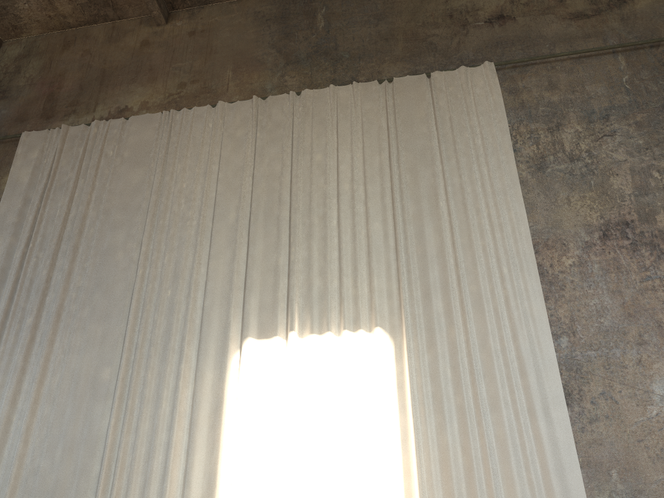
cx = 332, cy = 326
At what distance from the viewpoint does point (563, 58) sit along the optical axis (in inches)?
332

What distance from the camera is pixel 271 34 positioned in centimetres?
986

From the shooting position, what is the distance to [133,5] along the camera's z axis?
34.7 ft

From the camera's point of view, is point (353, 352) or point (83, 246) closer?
point (353, 352)

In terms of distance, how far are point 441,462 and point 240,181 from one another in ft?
15.8

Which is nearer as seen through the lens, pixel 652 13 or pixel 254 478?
pixel 254 478

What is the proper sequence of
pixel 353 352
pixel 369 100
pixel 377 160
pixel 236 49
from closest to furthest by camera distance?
pixel 353 352, pixel 377 160, pixel 369 100, pixel 236 49

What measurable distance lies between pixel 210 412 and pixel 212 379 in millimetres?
420

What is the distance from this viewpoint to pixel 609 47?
8.23 meters

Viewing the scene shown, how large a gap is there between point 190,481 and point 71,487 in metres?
1.47

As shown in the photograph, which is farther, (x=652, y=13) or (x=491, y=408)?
(x=652, y=13)

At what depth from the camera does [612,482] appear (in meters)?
5.69

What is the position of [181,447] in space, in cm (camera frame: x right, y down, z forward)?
(-172, 138, 651)

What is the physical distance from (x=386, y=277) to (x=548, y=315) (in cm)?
195

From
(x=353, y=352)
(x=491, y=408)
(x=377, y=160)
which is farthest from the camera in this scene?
(x=377, y=160)

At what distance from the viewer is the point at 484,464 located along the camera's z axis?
19.0 feet

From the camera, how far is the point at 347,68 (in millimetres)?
9137

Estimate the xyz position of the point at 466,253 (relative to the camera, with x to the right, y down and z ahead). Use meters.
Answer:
(1.65, -0.89, 7.01)

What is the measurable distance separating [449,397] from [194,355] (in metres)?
3.13

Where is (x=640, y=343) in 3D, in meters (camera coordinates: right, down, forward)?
(3.40, 0.20, 6.28)

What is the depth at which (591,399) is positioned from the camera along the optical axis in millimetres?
6096

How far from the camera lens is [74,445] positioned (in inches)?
264

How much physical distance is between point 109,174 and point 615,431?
7.74 meters
